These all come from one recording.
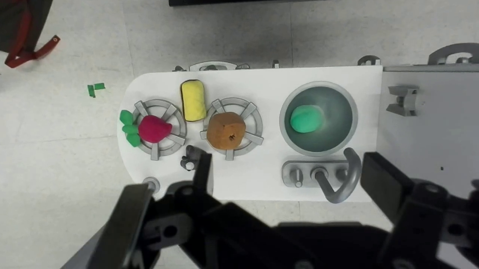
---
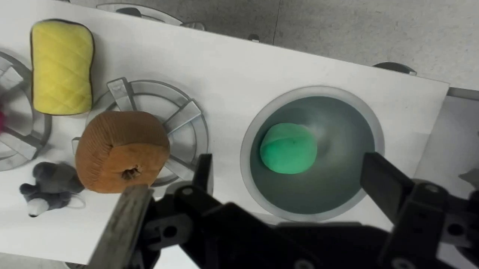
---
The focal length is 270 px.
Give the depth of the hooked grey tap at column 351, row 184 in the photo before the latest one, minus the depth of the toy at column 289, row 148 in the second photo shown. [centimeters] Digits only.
8.7
